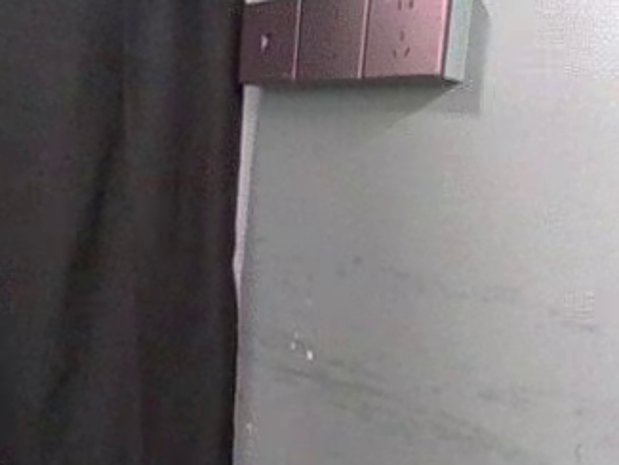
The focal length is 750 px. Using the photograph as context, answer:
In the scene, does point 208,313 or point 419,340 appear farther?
point 208,313

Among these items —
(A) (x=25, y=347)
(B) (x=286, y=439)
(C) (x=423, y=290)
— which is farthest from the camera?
(B) (x=286, y=439)

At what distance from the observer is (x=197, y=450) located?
88.4cm

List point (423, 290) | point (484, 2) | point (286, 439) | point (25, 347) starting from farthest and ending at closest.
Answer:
1. point (286, 439)
2. point (25, 347)
3. point (423, 290)
4. point (484, 2)

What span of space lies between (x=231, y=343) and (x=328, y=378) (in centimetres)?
13.7

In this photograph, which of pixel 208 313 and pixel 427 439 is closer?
pixel 427 439

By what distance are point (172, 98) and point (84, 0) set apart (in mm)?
136

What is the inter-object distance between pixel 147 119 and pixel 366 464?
0.449 m

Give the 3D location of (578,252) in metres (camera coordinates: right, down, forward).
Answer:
(0.224, 0.018, 0.645)

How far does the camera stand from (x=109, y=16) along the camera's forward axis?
0.803 meters

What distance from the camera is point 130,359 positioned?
2.843ft

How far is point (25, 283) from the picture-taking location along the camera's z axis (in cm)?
79.5

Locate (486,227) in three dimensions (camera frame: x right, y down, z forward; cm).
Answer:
(16.1, -0.3, 70.0)

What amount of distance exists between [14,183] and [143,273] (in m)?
0.176

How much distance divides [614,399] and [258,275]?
16.64 inches

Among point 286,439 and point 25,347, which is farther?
point 286,439

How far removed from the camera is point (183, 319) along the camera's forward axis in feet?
2.880

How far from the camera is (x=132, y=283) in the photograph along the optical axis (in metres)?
0.857

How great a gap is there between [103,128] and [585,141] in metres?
0.489

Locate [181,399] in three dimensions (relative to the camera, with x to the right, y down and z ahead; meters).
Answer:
(-0.153, 0.201, 0.882)

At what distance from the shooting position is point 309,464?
842mm

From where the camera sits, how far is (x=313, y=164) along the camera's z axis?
2.750 feet

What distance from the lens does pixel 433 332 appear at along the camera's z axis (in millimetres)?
736
